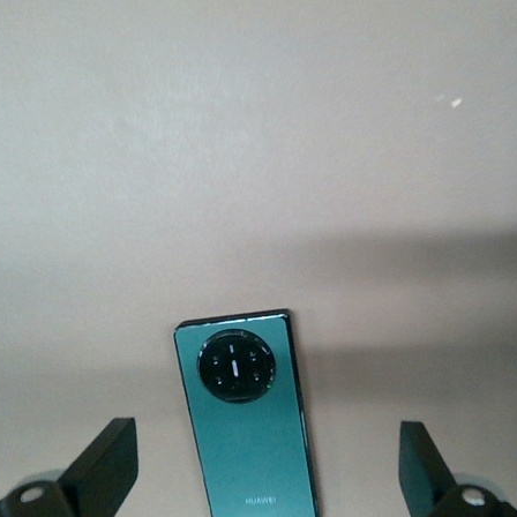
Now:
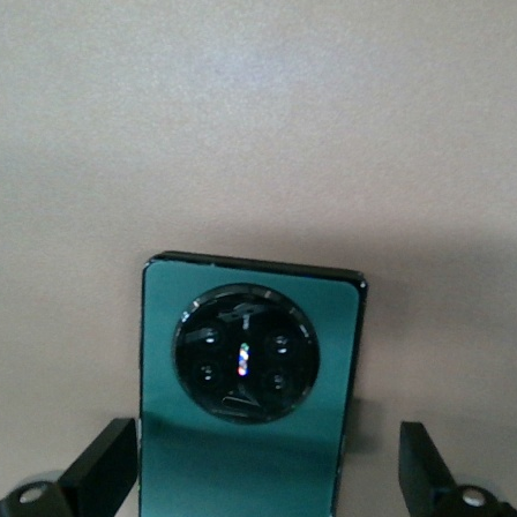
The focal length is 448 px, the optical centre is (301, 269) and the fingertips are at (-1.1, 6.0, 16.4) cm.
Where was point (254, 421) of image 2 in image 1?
[249, 400]
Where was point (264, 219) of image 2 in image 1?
[229, 290]
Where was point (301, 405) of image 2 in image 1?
[272, 386]
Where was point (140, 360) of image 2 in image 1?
[182, 382]
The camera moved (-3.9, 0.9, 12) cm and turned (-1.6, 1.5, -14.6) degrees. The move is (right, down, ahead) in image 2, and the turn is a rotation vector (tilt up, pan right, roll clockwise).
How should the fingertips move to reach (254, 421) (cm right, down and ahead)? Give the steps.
Match in image 1: (249, 400)
Lens distortion: small
Corrected for the turn = (249, 400) rotated by (1.6, -1.5, 14.6) degrees = (208, 368)
Shift in y = 368 - 421 = -53 px
Pixels from centre = 368 - 269 = 99 px
Depth = (focal length × move down - pixels from centre × move ahead) / shift = (448 × 0.9 - 99 × 12) / (-53) = (403.2 - 1188) / (-53) = -784.8 / (-53) = 14.8 cm
Right of the camera = (x - centre x) × depth / focal length = (254 - 301) × 14.8 / 448 = -1.6 cm
Down from the camera = (y - centre y) × depth / focal length = (421 - 269) × 14.8 / 448 = 5.0 cm
From the fingertips = (right, down, depth) - fingertips = (-1.6, 5.0, 14.8) - (-1.1, 6.0, 16.4) = (-0.5, -1.0, -1.6) cm
Is that point where the fingertips would close? maybe
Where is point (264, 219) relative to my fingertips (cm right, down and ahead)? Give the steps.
Match in image 1: (229, 290)
Lens distortion: small
Corrected for the turn = (229, 290) rotated by (1.6, -1.5, 14.6) degrees = (216, 257)
Shift in x = 216 - 264 = -48 px
Pixels from centre = 216 - 301 = -85 px
Depth = (focal length × move right - pixels from centre × move ahead) / shift = (448 × (-3.9) - (-85) × 12) / (-48) = (-1747.2 - (-1020)) / (-48) = -727.2 / (-48) = 15.2 cm
Right of the camera = (x - centre x) × depth / focal length = (264 - 301) × 15.2 / 448 = -1.3 cm
Down from the camera = (y - centre y) × depth / focal length = (219 - 269) × 15.2 / 448 = -1.7 cm
From the fingertips = (right, down, depth) - fingertips = (-1.3, -1.7, 15.2) - (-1.1, 6.0, 16.4) = (-0.2, -7.7, -1.2) cm
Is that point where the fingertips would close? no
